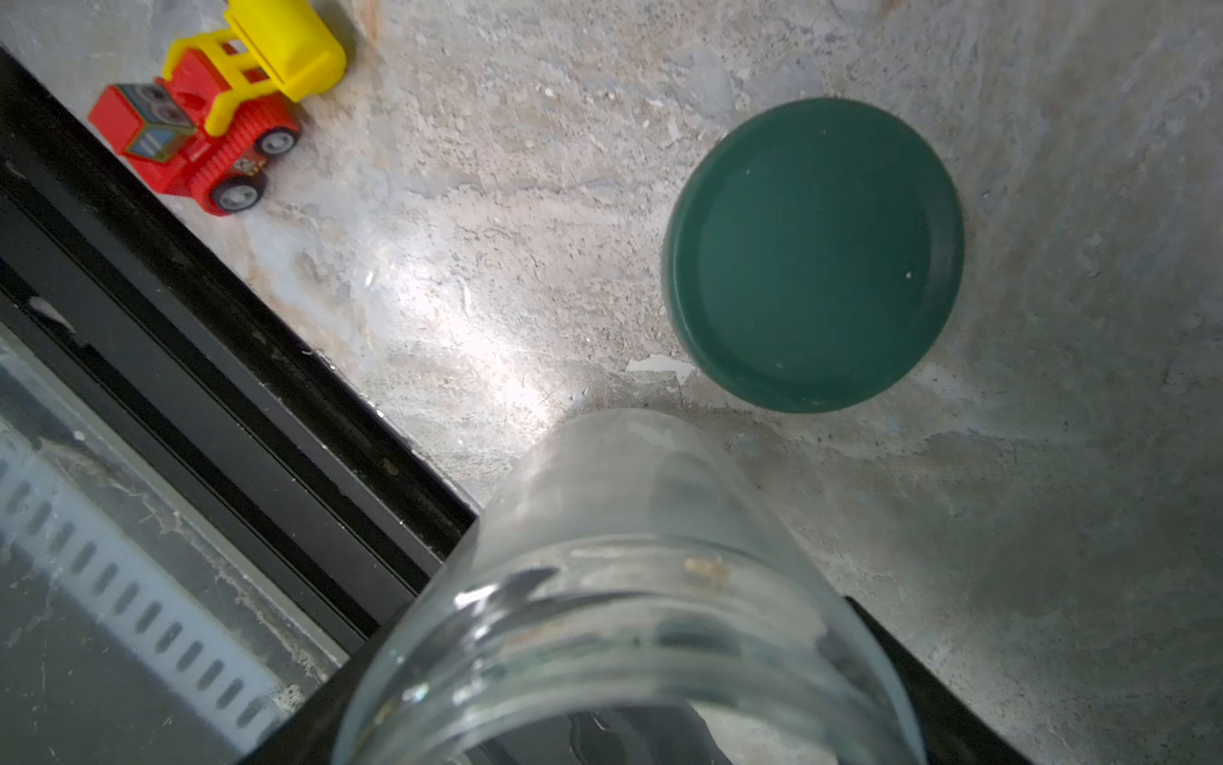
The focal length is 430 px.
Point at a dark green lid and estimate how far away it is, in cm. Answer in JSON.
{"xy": [813, 248], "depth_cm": 12.6}
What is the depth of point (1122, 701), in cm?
15.7
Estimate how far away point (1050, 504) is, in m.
0.148
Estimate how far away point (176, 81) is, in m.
0.120
